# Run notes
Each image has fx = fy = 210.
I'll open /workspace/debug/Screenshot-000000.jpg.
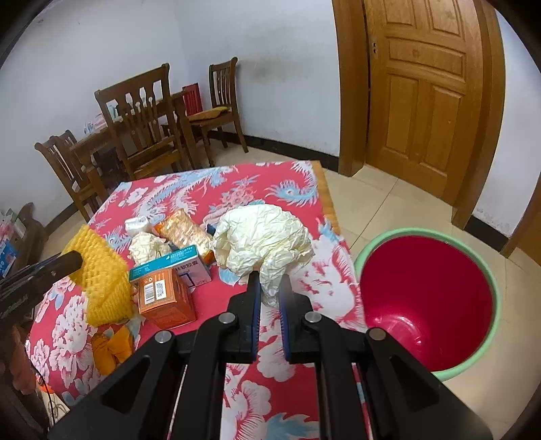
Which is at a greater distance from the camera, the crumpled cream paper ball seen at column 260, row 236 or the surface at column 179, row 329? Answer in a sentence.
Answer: Of the crumpled cream paper ball seen at column 260, row 236 and the surface at column 179, row 329, the more remote from the camera is the surface at column 179, row 329.
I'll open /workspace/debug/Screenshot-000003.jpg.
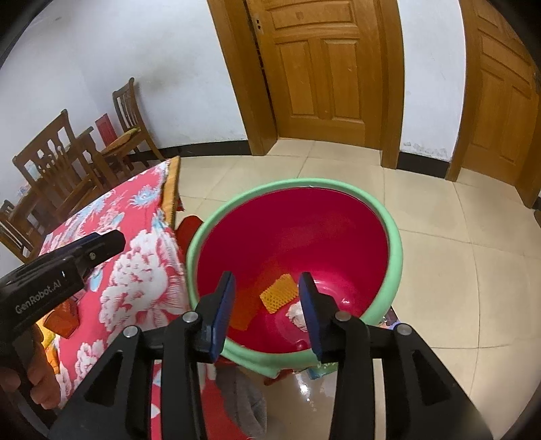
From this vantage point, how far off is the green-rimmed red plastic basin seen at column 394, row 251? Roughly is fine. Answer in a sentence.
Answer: Along the camera's viewing axis, the green-rimmed red plastic basin seen at column 394, row 251 is 16 centimetres out.
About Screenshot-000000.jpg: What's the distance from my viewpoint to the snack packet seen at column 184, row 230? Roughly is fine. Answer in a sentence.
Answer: The range from the camera to the snack packet seen at column 184, row 230 is 26 centimetres.
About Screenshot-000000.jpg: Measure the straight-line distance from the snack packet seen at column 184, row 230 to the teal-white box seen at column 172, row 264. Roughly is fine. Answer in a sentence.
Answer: In the real scene, the snack packet seen at column 184, row 230 and the teal-white box seen at column 172, row 264 are separated by 7 centimetres, point to point.
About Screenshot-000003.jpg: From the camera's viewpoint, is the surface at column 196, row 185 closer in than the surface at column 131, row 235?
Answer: No.
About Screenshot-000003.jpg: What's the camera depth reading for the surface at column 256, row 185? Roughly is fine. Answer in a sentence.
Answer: From where the picture was taken, the surface at column 256, row 185 is about 120 centimetres away.
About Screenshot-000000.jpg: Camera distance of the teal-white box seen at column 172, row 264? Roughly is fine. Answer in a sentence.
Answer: Seen from the camera, the teal-white box seen at column 172, row 264 lies at a depth of 20 centimetres.
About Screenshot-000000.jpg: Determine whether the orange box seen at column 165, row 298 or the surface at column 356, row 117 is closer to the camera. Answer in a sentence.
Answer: Of the orange box seen at column 165, row 298 and the surface at column 356, row 117, the shallower in depth is the orange box seen at column 165, row 298.
